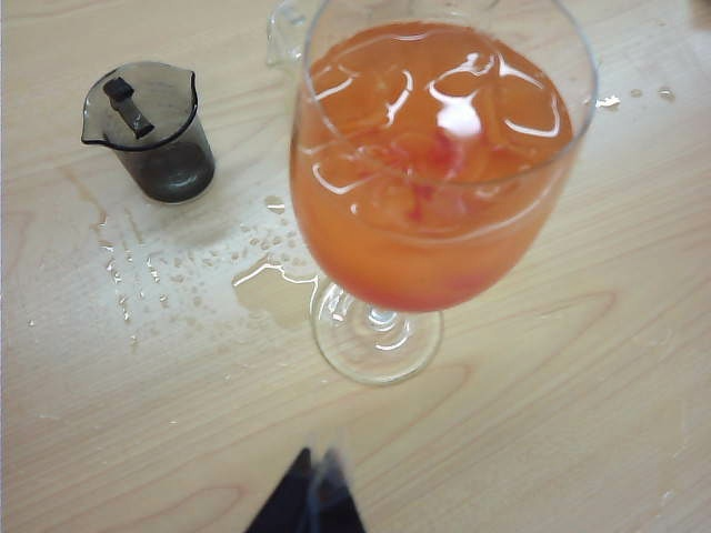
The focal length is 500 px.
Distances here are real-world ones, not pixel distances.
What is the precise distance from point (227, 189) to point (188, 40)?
0.129 meters

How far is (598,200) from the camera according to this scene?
33.1 centimetres

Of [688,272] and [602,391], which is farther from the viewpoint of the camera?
[688,272]

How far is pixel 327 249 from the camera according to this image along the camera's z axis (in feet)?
0.448

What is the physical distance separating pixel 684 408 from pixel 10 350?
1.225ft

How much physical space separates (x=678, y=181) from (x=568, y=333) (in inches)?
5.52

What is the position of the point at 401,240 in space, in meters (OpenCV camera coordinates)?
(0.009, -0.007, 0.119)

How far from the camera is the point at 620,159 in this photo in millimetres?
345

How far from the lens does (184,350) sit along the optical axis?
0.281m

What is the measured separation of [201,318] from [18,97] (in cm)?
20.7

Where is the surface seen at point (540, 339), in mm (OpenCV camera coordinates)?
(102, 41, 294)

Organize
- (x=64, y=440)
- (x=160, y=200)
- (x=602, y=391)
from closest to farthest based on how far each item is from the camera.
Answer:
(x=64, y=440) < (x=602, y=391) < (x=160, y=200)

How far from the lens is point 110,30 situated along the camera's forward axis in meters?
0.366

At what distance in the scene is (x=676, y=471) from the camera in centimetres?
27.0

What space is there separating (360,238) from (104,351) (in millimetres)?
217

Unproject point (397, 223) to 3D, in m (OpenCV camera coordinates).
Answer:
(0.008, -0.010, 0.118)

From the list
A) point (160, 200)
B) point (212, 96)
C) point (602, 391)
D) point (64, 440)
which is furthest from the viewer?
point (212, 96)

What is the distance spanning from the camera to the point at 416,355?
285 millimetres

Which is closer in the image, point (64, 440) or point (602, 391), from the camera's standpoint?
point (64, 440)

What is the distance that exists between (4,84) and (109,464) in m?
0.267

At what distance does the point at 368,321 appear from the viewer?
0.290 meters

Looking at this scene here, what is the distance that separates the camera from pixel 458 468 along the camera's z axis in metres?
0.265

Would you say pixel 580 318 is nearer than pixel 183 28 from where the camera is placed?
Yes
